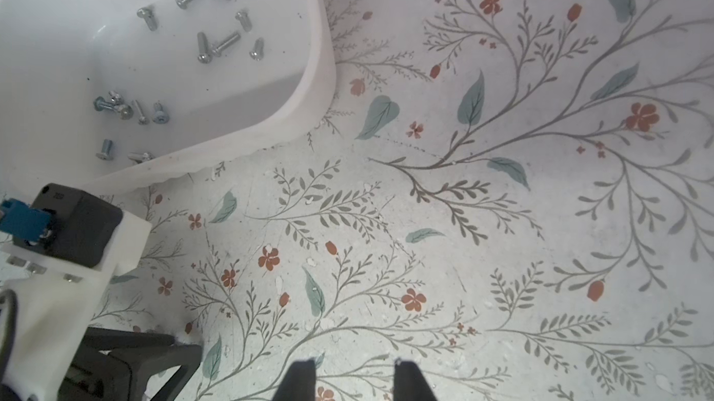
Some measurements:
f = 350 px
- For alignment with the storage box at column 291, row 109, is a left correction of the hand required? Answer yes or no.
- yes
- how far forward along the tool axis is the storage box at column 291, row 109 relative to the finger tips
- About 114 mm along the axis.
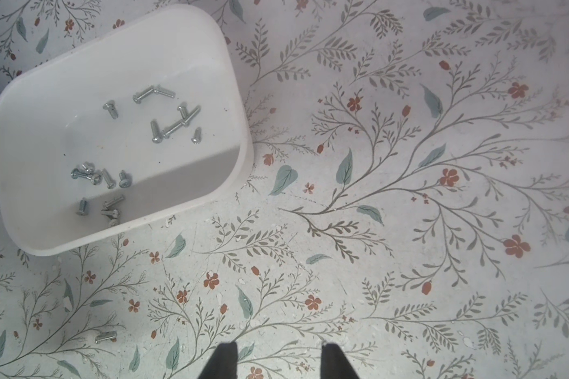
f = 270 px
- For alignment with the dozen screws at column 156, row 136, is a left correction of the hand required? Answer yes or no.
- yes
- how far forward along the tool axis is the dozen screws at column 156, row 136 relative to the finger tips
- About 227 mm along the axis.
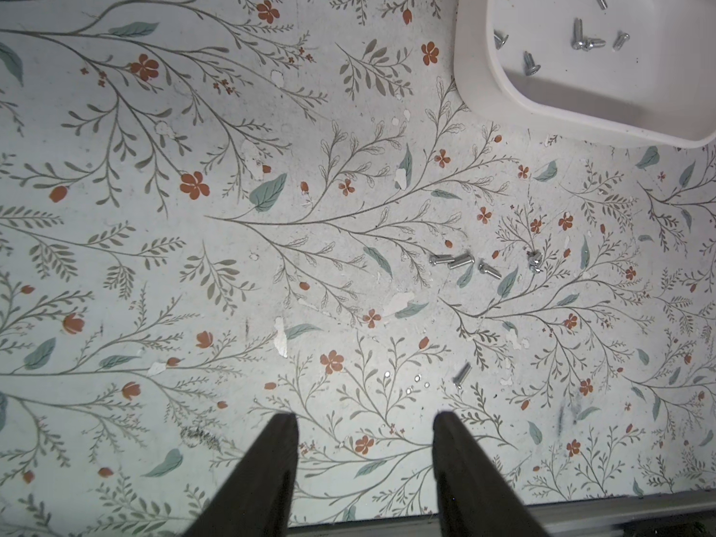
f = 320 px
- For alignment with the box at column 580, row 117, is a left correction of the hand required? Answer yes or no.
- no
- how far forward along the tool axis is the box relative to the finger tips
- About 174 mm along the axis.
